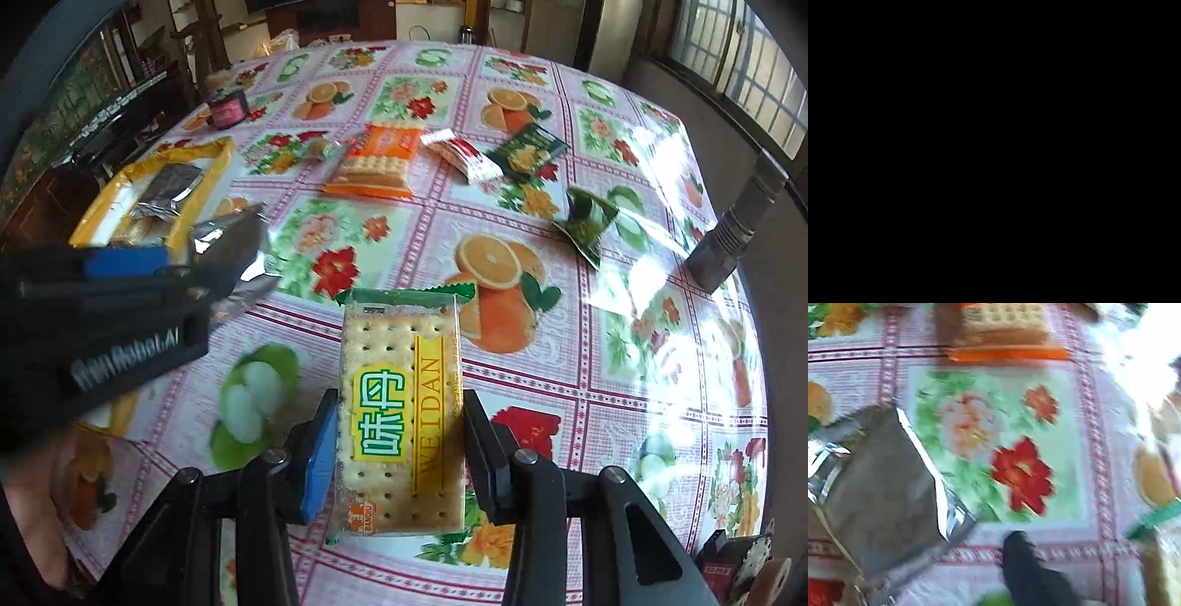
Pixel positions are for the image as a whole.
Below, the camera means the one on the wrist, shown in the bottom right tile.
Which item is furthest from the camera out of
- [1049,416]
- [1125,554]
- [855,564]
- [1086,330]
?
[1086,330]

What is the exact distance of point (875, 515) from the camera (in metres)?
0.150

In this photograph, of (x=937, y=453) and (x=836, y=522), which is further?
(x=937, y=453)

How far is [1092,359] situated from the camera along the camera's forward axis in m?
0.224

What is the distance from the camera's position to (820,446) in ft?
0.515

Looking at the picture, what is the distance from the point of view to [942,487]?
0.159 meters

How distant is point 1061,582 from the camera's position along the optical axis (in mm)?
93

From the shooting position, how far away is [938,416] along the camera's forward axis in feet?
0.633

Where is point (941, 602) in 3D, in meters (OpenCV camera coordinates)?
(-0.022, 0.070, 0.156)

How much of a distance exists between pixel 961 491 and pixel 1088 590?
0.084 meters

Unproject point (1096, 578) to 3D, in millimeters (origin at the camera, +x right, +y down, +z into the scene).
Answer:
(56, 63, 172)

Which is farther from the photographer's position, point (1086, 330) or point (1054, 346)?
point (1086, 330)

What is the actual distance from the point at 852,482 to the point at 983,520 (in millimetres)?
66

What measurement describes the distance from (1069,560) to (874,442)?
0.113 meters

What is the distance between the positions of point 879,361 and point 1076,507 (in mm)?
141

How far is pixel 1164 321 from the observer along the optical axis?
0.255 meters

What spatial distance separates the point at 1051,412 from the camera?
0.204m

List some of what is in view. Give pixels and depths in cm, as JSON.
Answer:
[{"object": "silver foil packet", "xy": [880, 495], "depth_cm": 15.3}]
